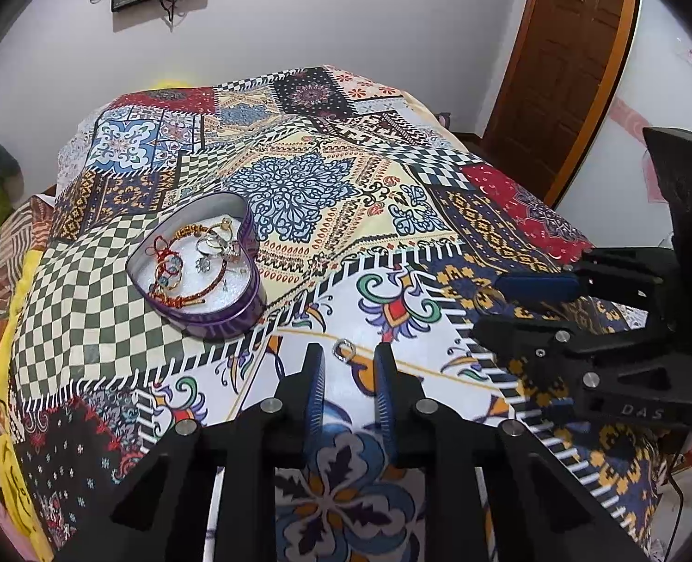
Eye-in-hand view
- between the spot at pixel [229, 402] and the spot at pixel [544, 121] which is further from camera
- The spot at pixel [544, 121].
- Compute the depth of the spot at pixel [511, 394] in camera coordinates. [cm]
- 11.8 cm.
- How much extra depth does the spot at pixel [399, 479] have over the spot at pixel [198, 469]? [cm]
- 3.9 cm.
